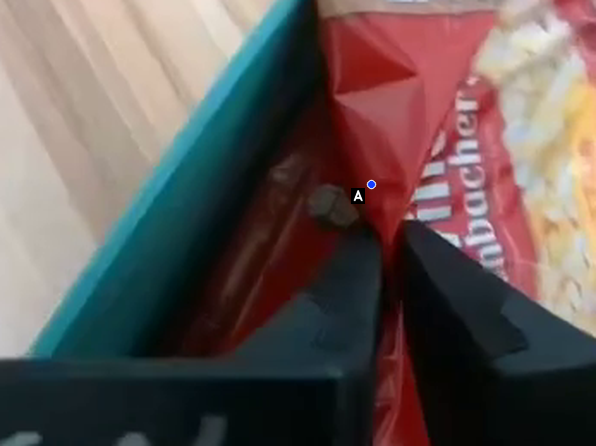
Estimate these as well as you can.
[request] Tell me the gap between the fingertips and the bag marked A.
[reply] roughly 16 mm
